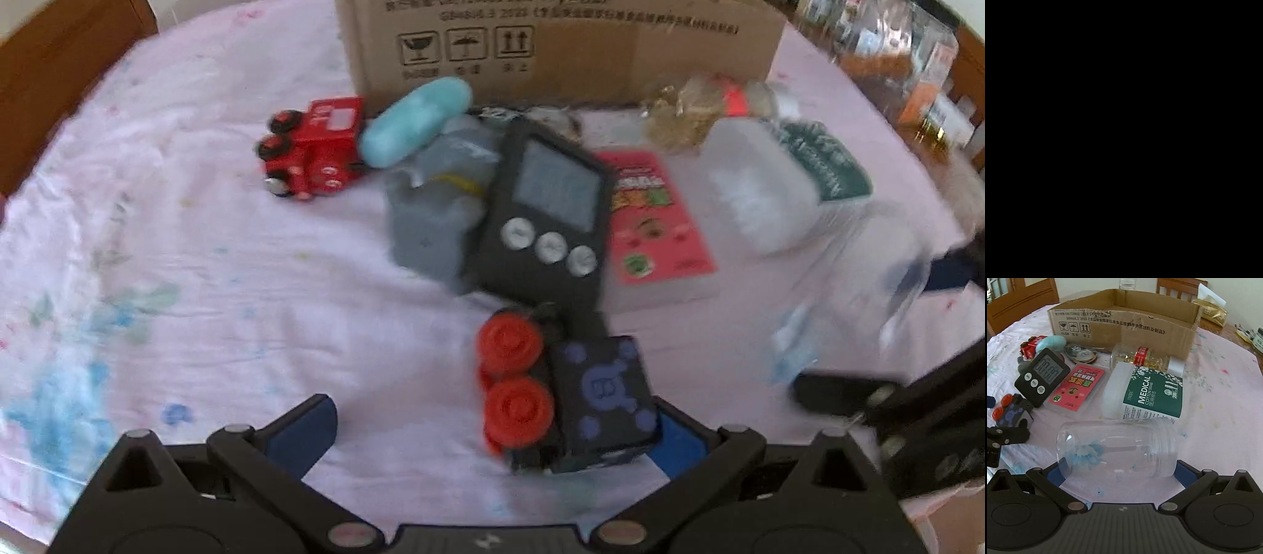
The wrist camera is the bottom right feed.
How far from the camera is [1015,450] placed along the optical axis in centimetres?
14.7

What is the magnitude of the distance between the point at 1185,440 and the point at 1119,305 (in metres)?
0.421

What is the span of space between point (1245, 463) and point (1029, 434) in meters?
0.259

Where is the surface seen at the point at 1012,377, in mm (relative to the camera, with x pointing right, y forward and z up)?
(-195, 219, 70)

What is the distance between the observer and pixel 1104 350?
0.244m

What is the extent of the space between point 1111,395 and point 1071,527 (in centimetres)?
12.0

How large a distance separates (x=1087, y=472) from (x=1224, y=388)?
23.1 centimetres

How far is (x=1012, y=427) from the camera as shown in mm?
132

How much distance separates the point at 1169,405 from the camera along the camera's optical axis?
14.0 centimetres

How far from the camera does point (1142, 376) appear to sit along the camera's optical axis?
0.158 meters

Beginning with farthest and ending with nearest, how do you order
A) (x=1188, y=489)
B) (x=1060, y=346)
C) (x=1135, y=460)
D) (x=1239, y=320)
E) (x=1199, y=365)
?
(x=1239, y=320) → (x=1199, y=365) → (x=1060, y=346) → (x=1135, y=460) → (x=1188, y=489)

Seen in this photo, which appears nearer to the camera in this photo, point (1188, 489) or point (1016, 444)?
point (1188, 489)

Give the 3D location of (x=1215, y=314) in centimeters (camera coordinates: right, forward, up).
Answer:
(30.0, 38.0, 34.1)

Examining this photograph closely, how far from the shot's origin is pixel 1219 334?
354mm

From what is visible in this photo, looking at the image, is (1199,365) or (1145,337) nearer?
(1145,337)

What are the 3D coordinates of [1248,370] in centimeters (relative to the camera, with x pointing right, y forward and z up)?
(27.1, 25.8, 10.4)

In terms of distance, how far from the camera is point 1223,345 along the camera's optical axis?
308 millimetres

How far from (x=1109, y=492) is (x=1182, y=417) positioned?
0.388 ft

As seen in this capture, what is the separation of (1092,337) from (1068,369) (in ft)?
0.274

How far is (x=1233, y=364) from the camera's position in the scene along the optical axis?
0.858 ft

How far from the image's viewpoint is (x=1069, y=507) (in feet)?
0.171

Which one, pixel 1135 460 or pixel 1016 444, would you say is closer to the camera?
pixel 1135 460

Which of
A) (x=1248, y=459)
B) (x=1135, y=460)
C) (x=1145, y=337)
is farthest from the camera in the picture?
(x=1145, y=337)
